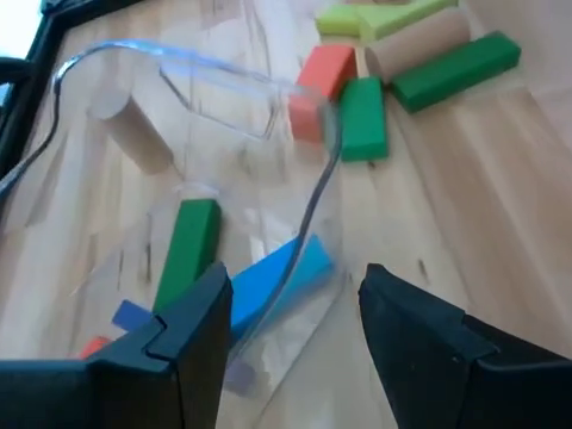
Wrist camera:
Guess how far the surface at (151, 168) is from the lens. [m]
Around 0.29m.
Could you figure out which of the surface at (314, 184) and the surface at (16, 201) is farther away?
The surface at (16, 201).
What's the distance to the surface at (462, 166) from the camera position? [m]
Around 0.23m.
